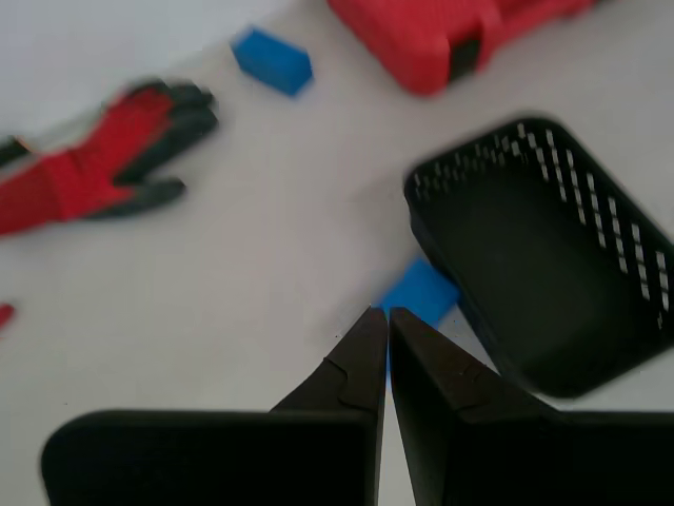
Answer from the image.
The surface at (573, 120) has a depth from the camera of 40 centimeters.
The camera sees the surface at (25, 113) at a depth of 49 centimeters.
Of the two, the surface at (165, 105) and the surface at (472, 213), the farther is the surface at (165, 105).
